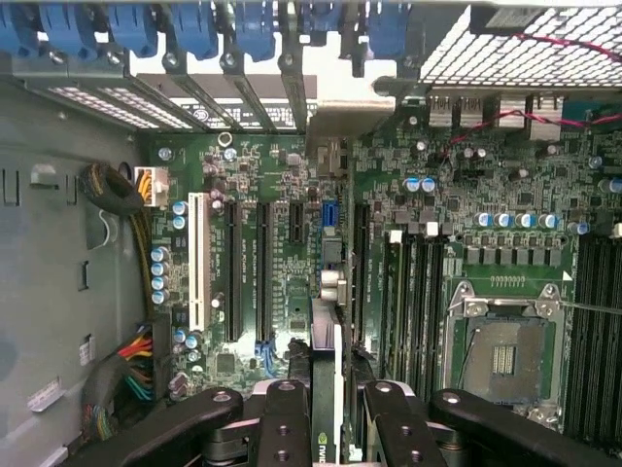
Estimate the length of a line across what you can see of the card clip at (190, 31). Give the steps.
Actual size ≈ 1.2 cm
Edges: (175, 34), (214, 28)
Size in pixels = √((214 − 175)² + (34 − 28)²) = 39 px
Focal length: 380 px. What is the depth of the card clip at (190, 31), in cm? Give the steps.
Depth = focal length × actual size / size in pixels = 380 × 1.2 / 39 = 11.7 cm
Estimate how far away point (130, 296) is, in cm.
23.4
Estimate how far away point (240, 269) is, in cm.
24.7
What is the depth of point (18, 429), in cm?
15.1
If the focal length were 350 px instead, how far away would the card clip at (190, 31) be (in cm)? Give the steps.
Depth = focal length × actual size / size in pixels = 350 × 1.2 / 39 = 10.8 cm
